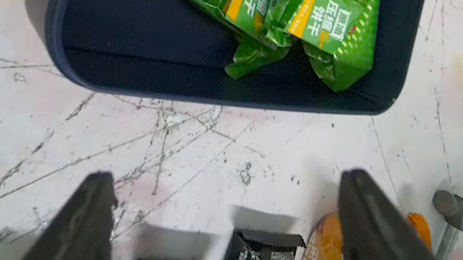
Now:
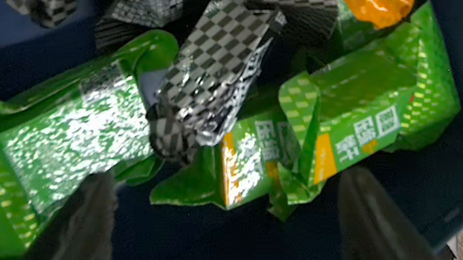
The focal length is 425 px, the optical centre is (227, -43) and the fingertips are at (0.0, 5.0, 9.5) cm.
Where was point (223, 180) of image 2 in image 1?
out of view
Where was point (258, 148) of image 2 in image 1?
[258, 0]
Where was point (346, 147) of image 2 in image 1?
[316, 17]
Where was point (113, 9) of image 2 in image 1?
out of view
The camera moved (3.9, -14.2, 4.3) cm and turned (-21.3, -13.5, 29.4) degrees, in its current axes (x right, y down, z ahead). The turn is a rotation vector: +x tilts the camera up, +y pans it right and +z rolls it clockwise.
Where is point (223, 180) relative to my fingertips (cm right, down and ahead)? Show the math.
Same point in image 1: out of view, so can't triangulate
Depth ≈ 14.9 cm
Right of the camera ≈ -0.1 cm
Down from the camera ≈ 7.3 cm
From the fingertips = (right, down, depth) - fingertips = (-0.1, 7.3, 14.9) - (0.0, 5.0, 9.5) = (-0.1, 2.3, 5.4) cm
Would closing now pinch that exact spot? no
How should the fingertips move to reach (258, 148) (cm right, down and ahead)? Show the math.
Same point in image 1: (258, 0)
Lens distortion: small
Corrected for the turn = (258, 0) rotated by (21.3, 13.5, -29.4) degrees = (339, -207)
Disparity in y = -207 - 148 = -355 px
Pixels from centre = -207 - (-43) = -164 px
Depth = (focal length * move down - pixels from centre * move ahead) / disparity = (425 * (-14.2) - (-164) * 4.3) / (-355) = (-6035 - (-705.2)) / (-355) = -5329.8 / (-355) = 15.0 cm
Right of the camera ≈ 1.1 cm
Down from the camera ≈ 6.3 cm
From the fingertips = (right, down, depth) - fingertips = (1.1, 6.3, 15.0) - (0.0, 5.0, 9.5) = (1.1, 1.3, 5.5) cm
Would closing now pinch that exact spot? no
